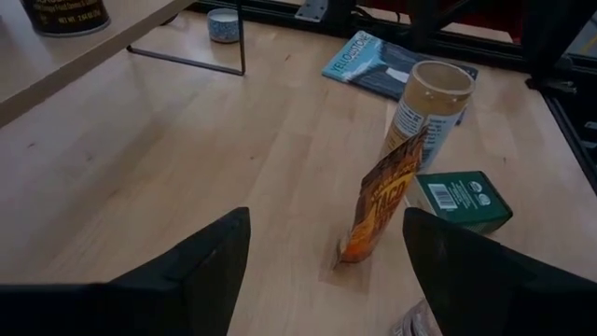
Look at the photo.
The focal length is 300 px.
- Fingertips: closer than 5 centimetres to the amber taco packet at x=382, y=202?
a: Yes
b: No
- b: No
